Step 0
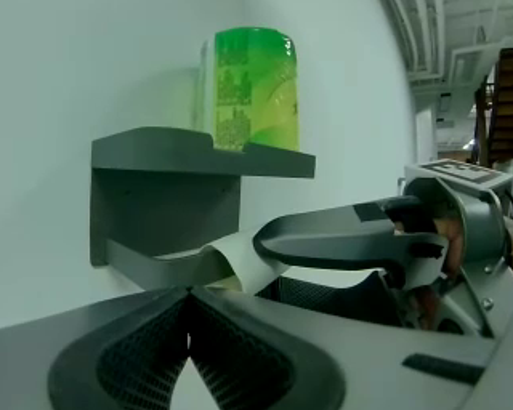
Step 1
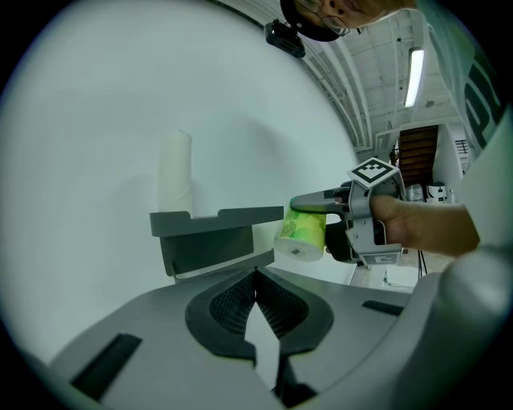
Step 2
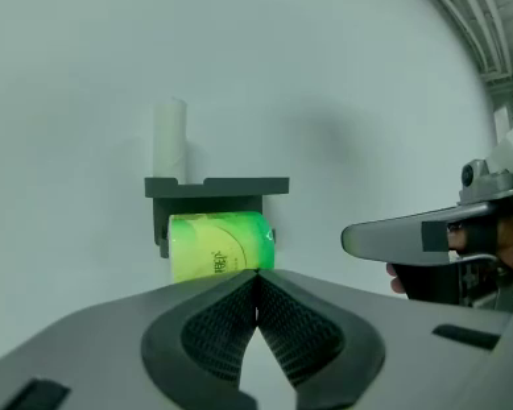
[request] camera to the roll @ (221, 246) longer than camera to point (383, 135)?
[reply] no
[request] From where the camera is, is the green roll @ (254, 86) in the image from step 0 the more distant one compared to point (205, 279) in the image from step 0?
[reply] yes
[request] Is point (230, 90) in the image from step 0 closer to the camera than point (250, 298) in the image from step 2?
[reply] no
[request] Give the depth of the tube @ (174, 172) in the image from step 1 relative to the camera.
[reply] 11.5 centimeters
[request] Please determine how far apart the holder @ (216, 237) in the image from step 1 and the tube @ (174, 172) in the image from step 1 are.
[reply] 13.3 centimeters
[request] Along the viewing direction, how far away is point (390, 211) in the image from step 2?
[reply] 47.7 centimeters
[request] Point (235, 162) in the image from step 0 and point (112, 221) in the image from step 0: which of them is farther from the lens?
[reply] point (112, 221) in the image from step 0
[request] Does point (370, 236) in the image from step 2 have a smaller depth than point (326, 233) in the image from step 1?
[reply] yes
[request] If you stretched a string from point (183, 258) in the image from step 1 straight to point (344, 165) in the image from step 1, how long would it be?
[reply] 128.1 centimeters
